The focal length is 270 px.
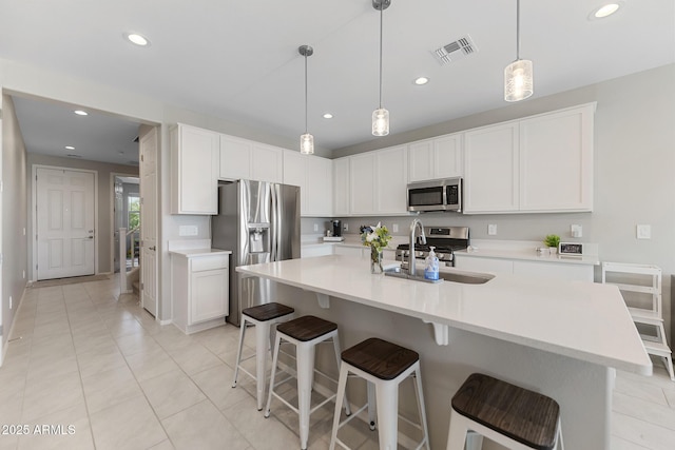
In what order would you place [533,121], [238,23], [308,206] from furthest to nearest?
1. [308,206]
2. [533,121]
3. [238,23]

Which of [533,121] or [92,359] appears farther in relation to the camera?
[533,121]

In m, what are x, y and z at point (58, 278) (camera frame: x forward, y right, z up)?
(5.71, -5.82, -1.12)

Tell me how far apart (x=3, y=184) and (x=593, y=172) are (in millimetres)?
5866

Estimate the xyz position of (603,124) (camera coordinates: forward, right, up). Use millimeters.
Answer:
(2762, 2686, 1011)

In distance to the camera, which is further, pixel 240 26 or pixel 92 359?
pixel 92 359

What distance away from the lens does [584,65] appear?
2.47 metres

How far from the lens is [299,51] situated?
89.4 inches

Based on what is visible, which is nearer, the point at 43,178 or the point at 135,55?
the point at 135,55

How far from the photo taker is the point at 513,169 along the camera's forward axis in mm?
3100

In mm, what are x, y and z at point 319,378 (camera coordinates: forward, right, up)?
(2020, -136, -1136)

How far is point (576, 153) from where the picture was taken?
2729 mm

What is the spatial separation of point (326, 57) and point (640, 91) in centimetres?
298

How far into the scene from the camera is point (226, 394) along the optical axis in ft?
6.55

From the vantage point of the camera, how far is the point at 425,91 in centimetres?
295

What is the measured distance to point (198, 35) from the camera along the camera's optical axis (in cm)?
209

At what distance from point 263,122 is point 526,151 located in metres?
3.37

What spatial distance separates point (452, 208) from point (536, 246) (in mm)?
992

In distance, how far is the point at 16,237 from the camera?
3.57 m

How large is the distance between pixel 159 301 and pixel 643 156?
535 cm

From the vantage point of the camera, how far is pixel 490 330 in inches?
35.4

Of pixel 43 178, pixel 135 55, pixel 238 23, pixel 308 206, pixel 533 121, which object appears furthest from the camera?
pixel 43 178

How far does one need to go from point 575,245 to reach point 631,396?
136 cm
